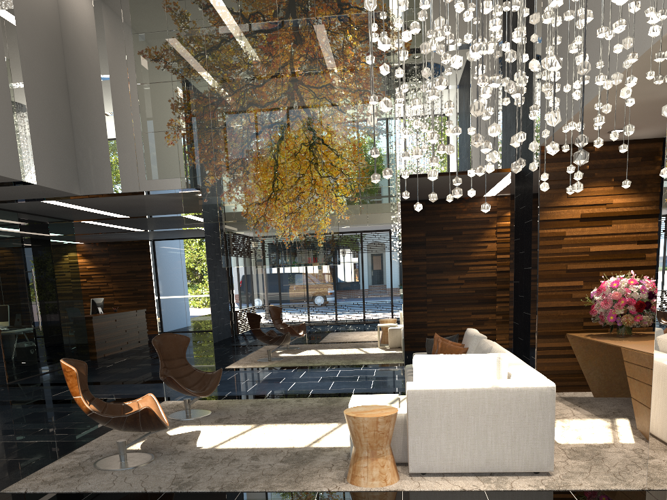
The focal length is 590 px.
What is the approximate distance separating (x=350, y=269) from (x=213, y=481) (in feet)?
15.5

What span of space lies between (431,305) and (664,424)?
7.76 meters

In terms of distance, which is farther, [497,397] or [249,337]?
[249,337]

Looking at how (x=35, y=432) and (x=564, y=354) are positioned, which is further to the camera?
(x=564, y=354)

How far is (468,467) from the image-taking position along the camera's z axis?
400 cm

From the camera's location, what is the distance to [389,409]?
4.10 meters

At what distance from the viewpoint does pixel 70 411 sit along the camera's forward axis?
6.95m

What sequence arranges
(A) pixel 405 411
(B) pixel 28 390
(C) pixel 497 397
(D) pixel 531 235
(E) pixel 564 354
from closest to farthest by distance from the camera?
(C) pixel 497 397
(A) pixel 405 411
(E) pixel 564 354
(D) pixel 531 235
(B) pixel 28 390

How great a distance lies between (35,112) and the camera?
808cm

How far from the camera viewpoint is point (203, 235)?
17.4 metres

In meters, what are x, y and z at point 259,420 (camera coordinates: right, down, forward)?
(-0.79, 1.78, 6.00)

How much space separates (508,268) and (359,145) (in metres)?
4.81

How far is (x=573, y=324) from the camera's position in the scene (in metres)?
6.80

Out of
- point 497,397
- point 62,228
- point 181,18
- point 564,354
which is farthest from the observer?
point 62,228

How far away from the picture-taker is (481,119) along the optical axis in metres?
8.37

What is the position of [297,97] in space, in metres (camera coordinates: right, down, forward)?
(-0.44, -1.78, 7.70)

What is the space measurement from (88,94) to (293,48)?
126 inches

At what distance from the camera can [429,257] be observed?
1126cm

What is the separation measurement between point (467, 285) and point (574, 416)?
221 inches

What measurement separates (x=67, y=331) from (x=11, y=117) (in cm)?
494

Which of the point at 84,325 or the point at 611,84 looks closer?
the point at 611,84

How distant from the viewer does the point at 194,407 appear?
6.79m

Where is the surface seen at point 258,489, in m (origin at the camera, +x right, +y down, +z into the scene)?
(-0.53, 1.67, 3.92)
